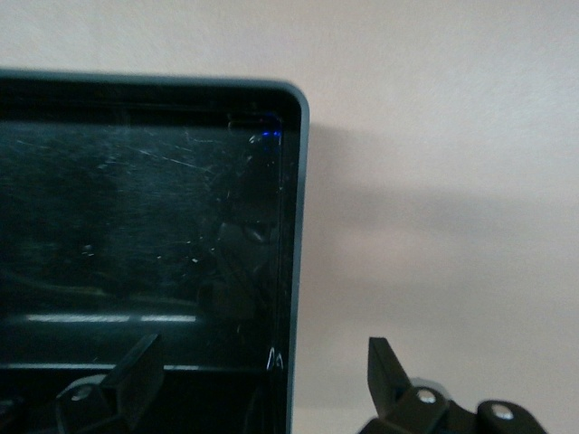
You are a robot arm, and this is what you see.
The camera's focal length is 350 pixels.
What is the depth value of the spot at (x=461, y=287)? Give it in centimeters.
Looks like 29.7 centimeters.
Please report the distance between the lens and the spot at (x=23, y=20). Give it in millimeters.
233 millimeters from the camera.
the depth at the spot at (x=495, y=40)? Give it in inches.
It's roughly 9.8 inches from the lens.
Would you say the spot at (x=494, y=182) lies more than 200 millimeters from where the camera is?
Yes
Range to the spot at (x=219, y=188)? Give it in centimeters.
Looks like 26.6 centimeters.
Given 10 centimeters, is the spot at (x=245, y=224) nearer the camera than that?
No
